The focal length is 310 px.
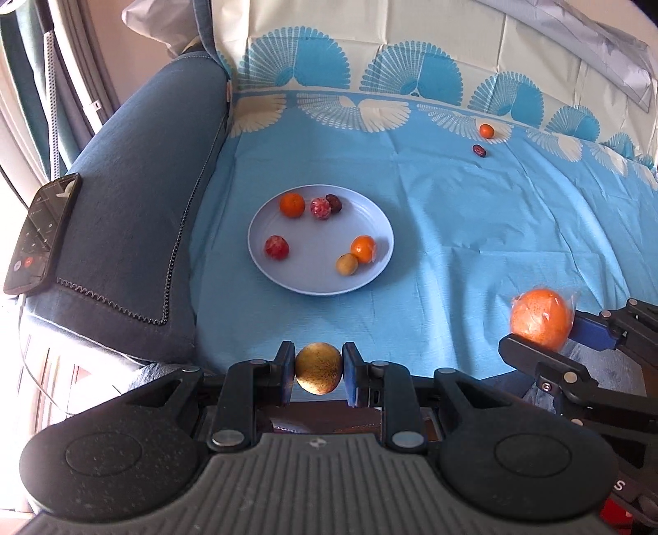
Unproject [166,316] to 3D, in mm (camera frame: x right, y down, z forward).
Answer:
(-166, 44, 299)

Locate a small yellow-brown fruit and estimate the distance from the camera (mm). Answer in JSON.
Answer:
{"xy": [318, 374], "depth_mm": 132}

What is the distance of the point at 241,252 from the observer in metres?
0.408

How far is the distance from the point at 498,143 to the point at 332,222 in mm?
502

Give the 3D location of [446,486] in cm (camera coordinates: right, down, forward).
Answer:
(2.4, 4.0, 4.4)

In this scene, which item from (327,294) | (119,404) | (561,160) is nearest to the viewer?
(119,404)

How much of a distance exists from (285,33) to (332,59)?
0.127 m

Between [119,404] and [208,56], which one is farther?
[208,56]

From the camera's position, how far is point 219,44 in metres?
0.531

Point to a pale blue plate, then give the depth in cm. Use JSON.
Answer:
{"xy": [316, 279], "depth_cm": 39.5}

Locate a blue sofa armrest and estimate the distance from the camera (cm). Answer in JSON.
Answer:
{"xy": [135, 229], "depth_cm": 29.0}

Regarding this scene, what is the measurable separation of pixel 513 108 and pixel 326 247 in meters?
0.726

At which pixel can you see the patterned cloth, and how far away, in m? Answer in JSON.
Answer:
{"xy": [473, 229], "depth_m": 0.451}

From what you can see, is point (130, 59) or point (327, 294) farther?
point (130, 59)

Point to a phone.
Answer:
(39, 235)

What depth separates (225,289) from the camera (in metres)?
0.373

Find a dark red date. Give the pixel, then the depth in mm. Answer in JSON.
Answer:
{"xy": [479, 151], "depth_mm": 559}

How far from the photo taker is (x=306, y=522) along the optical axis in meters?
0.038

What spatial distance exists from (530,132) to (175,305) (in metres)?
0.917

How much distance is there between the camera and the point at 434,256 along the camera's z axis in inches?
16.30

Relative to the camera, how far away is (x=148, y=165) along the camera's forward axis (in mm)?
333

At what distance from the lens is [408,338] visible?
1.168 ft

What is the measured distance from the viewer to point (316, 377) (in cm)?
13.2
